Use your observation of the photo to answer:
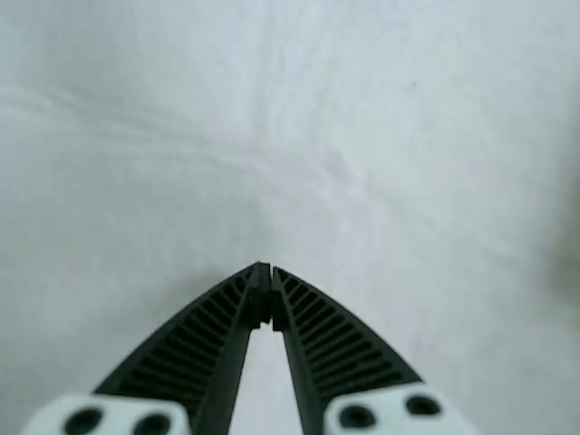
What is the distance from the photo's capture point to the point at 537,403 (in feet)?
0.45

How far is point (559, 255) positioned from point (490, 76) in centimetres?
6.5

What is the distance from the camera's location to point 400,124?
14.1 centimetres

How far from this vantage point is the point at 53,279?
0.14 m

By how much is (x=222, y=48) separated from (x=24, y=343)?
12.2cm

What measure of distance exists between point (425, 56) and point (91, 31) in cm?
11.7

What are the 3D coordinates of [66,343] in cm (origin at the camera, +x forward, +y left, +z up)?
(14.0, 7.6, -4.3)

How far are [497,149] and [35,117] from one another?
0.16 m

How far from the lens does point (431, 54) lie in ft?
0.47

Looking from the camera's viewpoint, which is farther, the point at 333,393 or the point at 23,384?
the point at 23,384

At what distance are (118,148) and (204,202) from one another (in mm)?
35

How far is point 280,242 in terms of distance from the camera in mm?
140

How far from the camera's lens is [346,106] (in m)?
0.14

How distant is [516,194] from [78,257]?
15.1cm

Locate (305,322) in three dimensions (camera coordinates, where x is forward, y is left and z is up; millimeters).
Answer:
(100, -4, -26)

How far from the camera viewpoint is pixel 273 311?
11.6 cm

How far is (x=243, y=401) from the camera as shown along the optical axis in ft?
0.45

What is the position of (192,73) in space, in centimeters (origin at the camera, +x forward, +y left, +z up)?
(14.2, 3.4, 5.0)

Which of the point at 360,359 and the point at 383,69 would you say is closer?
the point at 360,359

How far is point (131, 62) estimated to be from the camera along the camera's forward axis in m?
0.14
